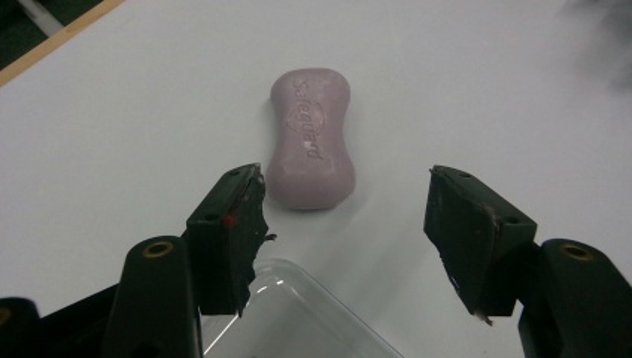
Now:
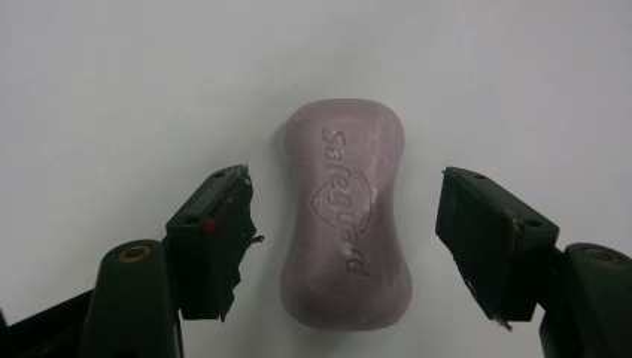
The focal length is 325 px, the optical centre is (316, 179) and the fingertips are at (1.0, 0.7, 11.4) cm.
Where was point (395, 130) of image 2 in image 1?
[342, 82]
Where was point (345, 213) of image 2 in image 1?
[307, 125]
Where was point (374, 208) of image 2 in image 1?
[326, 121]
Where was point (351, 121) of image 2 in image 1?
[311, 75]
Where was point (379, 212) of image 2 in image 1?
[329, 125]
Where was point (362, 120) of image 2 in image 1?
[319, 74]
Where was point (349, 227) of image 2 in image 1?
[309, 132]
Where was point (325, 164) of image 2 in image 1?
[294, 99]
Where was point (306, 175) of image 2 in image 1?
[282, 108]
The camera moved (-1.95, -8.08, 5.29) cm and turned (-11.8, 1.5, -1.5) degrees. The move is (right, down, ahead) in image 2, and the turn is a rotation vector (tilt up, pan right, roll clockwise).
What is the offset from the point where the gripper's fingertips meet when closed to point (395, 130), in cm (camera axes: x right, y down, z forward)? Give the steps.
Same point in image 1: (342, 82)
Lens distortion: small
With the camera's turn undone = (342, 82) rotated by (11.8, -1.5, 1.5) degrees = (339, 4)
Shift in y = 4 − 130 = -126 px
Pixels from centre = 4 − 179 = -175 px
Depth = (focal length × move down − pixels from centre × move ahead) / shift = (325 × (-8.08) − (-175) × 5.29) / (-126) = (-2626 − (-925.75)) / (-126) = -1700.25 / (-126) = 13.5 cm
Right of the camera = (x − centre x) × depth / focal length = (395 − 316) × 13.5 / 325 = 3.3 cm
Down from the camera = (y − centre y) × depth / focal length = (130 − 179) × 13.5 / 325 = -2.0 cm
Offset = (right, down, depth) − fingertips = (3.3, -2.0, 13.5) − (1.0, 0.7, 11.4) = (2.3, -2.7, 2.1) cm
If I closed now, would that point be between the fingertips? no
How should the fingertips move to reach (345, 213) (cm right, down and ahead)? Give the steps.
Same point in image 1: (307, 125)
Lens distortion: small
With the camera's turn undone = (307, 125) rotated by (11.8, -1.5, 1.5) degrees = (300, 52)
Shift in y = 52 − 213 = -161 px
Pixels from centre = 52 − 179 = -127 px
Depth = (focal length × move down − pixels from centre × move ahead) / shift = (325 × (-8.08) − (-127) × 5.29) / (-161) = (-2626 − (-671.83)) / (-161) = -1954.17 / (-161) = 12.1 cm
Right of the camera = (x − centre x) × depth / focal length = (345 − 316) × 12.1 / 325 = 1.1 cm
Down from the camera = (y − centre y) × depth / focal length = (213 − 179) × 12.1 / 325 = 1.3 cm
Offset = (right, down, depth) − fingertips = (1.1, 1.3, 12.1) − (1.0, 0.7, 11.4) = (0.1, 0.6, 0.7) cm
If I closed now, would that point be between the fingertips? maybe
